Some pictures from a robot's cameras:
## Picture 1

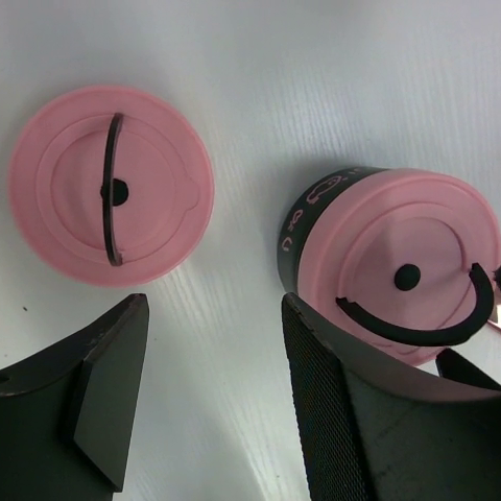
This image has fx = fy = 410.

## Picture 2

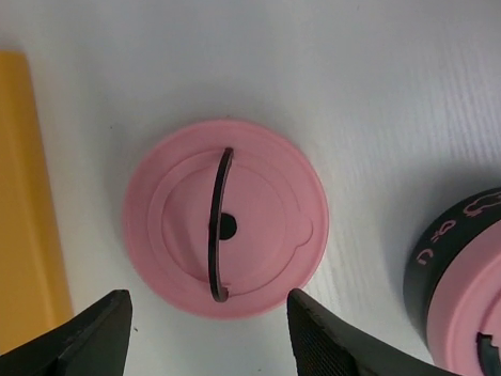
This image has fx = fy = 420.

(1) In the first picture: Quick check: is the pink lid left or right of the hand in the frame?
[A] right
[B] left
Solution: B
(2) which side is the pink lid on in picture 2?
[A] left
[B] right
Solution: B
